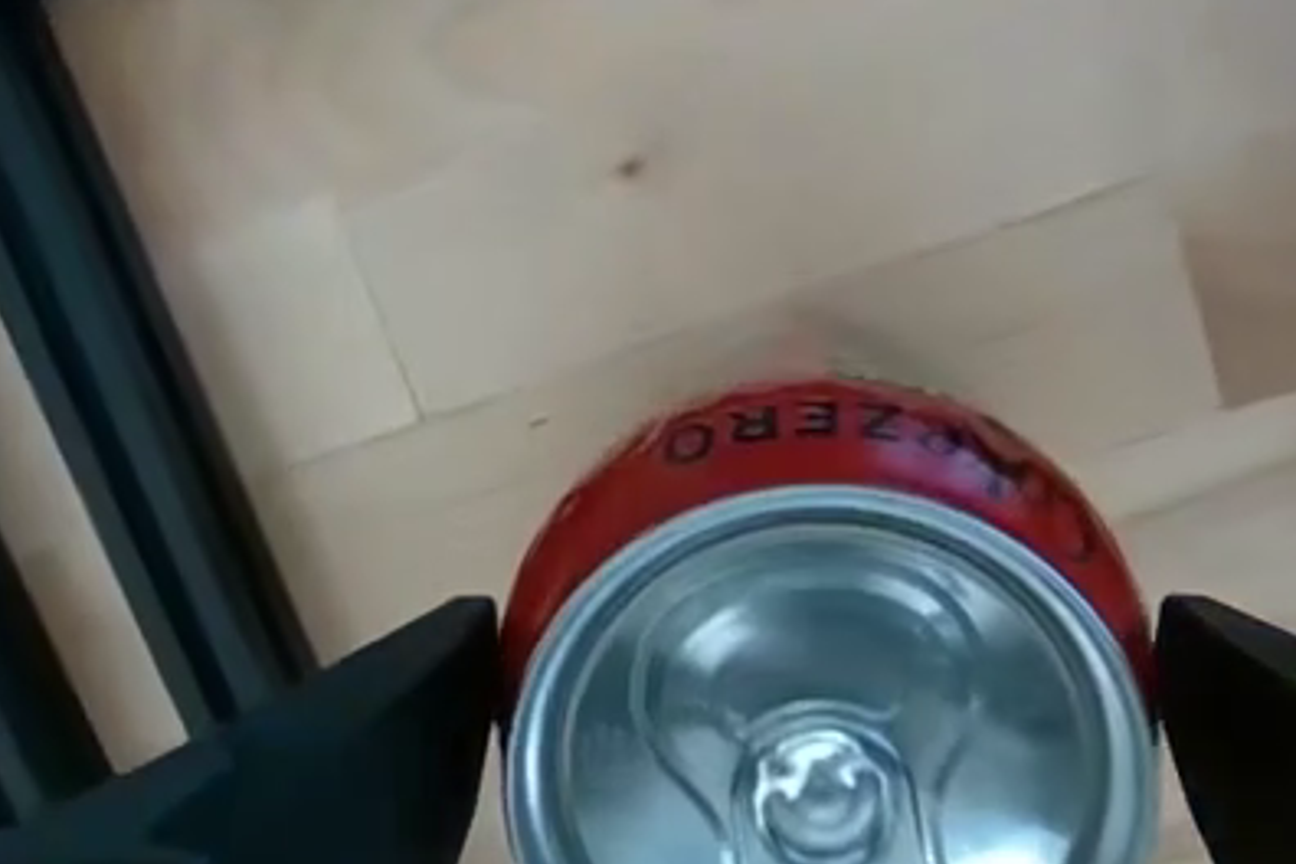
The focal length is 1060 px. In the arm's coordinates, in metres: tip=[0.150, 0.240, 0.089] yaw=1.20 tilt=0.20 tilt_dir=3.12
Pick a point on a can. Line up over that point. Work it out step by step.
Can: pixel (832, 751)
Spot straight below the gripper: (814, 640)
Gap right in the image ≈ 0.001 m
Gap up in the image ≈ -0.006 m
Image right, in the arm's axes = (cos(yaw), sin(yaw)) = (cos(1.20), sin(1.20)) = (0.362, 0.932)
Image up, in the arm's axes = (-sin(yaw), cos(yaw)) = (-0.932, 0.362)
Move = gap right · image right + gap up · image up = 0.001 · (0.362, 0.932) + (-0.006) · (-0.932, 0.362) = (0.006, -0.001) m
Goal = tip + move = (0.150, 0.240) + (0.006, -0.001) = (0.156, 0.239) m
Length of the move = √(0.006² + (-0.001)²) = 0.006 m
Lined up before moving (within 0.02 m)? 0.006 < 0.02, so yes
